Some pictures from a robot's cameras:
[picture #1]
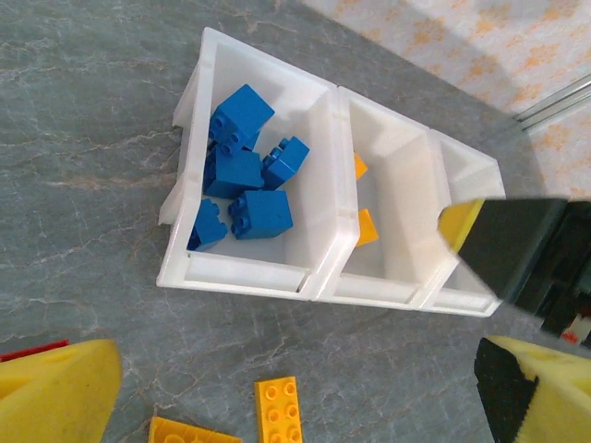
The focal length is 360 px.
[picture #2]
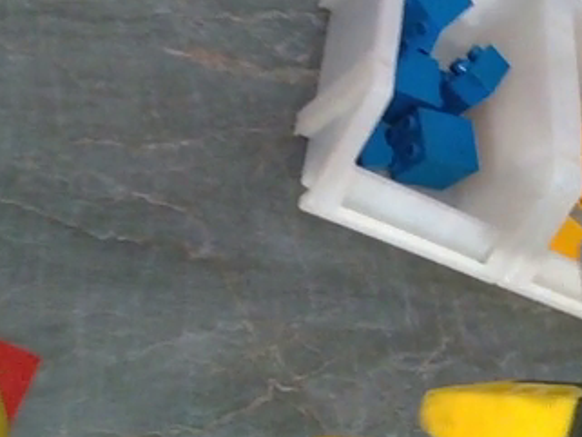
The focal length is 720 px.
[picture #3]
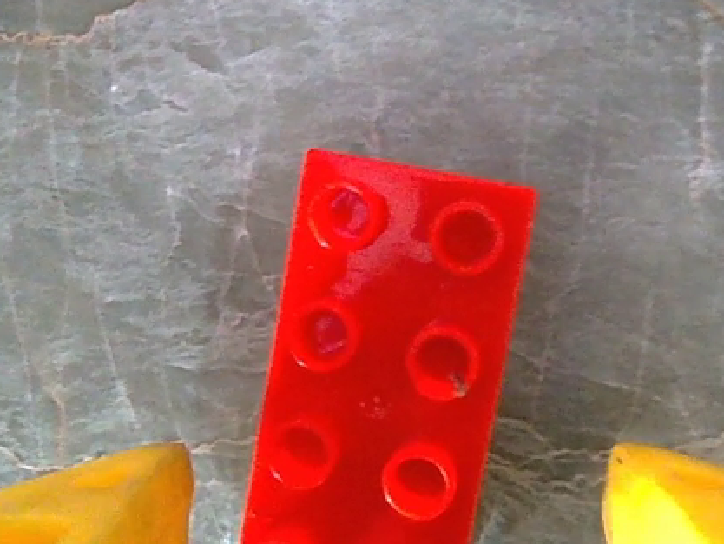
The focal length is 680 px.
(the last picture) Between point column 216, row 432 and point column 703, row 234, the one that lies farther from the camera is point column 216, row 432.
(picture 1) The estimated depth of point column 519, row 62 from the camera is 62 cm.
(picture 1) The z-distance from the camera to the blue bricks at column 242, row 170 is 29 cm.
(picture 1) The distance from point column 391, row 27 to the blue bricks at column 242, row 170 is 40 cm.
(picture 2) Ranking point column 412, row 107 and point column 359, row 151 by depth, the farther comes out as point column 412, row 107.
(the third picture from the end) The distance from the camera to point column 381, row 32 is 55 cm.
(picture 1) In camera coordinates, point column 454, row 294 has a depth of 36 cm.
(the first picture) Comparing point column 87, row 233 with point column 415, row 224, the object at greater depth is point column 415, row 224.
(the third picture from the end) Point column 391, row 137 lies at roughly 37 cm from the camera.
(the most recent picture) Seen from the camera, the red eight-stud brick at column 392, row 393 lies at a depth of 9 cm.
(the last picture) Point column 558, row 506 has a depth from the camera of 11 cm.
